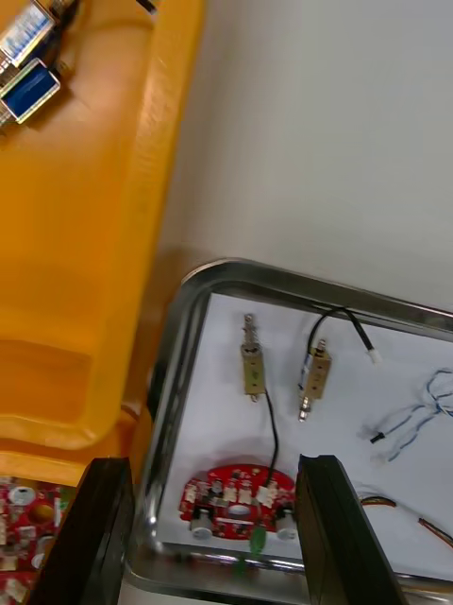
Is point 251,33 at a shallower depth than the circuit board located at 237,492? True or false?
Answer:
True.
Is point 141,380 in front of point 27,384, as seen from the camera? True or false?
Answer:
False.
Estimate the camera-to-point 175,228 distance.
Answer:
~9 in.
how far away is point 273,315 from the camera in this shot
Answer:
~10 in.
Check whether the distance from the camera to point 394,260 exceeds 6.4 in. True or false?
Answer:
True.
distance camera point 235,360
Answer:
~10 in.
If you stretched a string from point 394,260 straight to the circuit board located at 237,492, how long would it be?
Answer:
~8 in.
